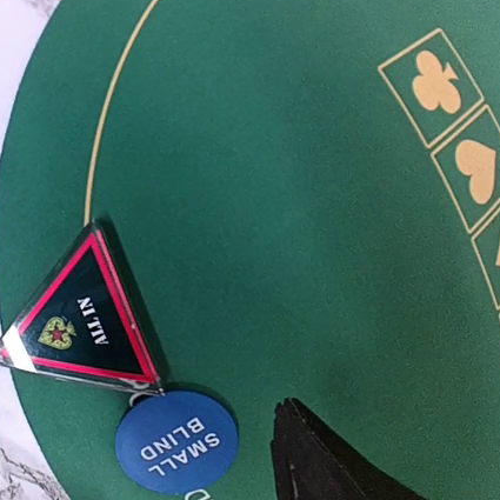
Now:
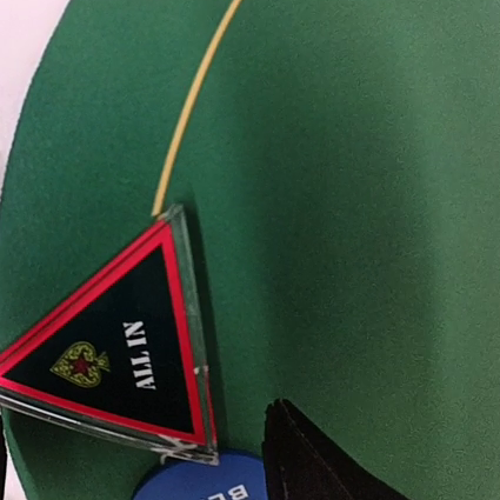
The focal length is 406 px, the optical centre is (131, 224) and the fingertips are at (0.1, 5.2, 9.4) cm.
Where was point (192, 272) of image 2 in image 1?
[114, 260]
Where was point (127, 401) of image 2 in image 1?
[92, 355]
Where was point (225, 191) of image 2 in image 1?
[127, 205]
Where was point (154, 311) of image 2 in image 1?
[96, 289]
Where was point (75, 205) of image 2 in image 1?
[37, 232]
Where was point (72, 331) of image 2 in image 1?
[47, 311]
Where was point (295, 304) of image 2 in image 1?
[196, 272]
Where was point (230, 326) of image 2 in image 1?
[152, 294]
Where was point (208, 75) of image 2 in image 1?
[103, 135]
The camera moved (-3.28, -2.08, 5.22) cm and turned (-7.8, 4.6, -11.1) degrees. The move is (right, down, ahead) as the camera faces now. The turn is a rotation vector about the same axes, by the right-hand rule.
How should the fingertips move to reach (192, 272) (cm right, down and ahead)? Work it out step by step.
Same point in image 1: (114, 260)
Lens distortion: small
Without the rotation = (114, 260) rotated by (7.8, -4.6, 11.1) degrees = (80, 198)
Parallax in x = 80 − 192 = -112 px
Pixels from centre = 80 − 131 = -51 px
Depth = (focal length × move right − pixels from centre × move ahead) / parallax = (406 × (-3.28) − (-51) × 5.22) / (-112) = (-1331.68 − (-266.22)) / (-112) = -1065.46 / (-112) = 9.5 cm
Right of the camera = (x − centre x) × depth / focal length = (192 − 131) × 9.5 / 406 = 1.4 cm
Down from the camera = (y − centre y) × depth / focal length = (272 − 224) × 9.5 / 406 = 1.1 cm
Offset = (right, down, depth) − fingertips = (1.4, 1.1, 9.5) − (0.1, 5.2, 9.4) = (1.3, -4.1, 0.1) cm
Between the fingers? no
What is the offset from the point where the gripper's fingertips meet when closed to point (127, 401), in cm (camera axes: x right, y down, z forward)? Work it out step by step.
Same point in image 1: (92, 355)
Lens distortion: noticeable, but triangulation still works here
Without the rotation = (92, 355) rotated by (7.8, -4.6, 11.1) degrees = (42, 285)
Parallax in y = 285 − 401 = -116 px
Pixels from centre = 285 − 224 = 61 px
Depth = (focal length × move down − pixels from centre × move ahead) / parallax = (406 × (-2.08) − 61 × 5.22) / (-116) = (-844.48 − 318.42) / (-116) = -1162.9 / (-116) = 10.0 cm
Right of the camera ≈ -0.1 cm
Down from the camera ≈ 4.7 cm
Offset = (right, down, depth) − fingertips = (-0.1, 4.7, 10.0) − (0.1, 5.2, 9.4) = (-0.2, -0.5, 0.6) cm
Between the fingers? maybe
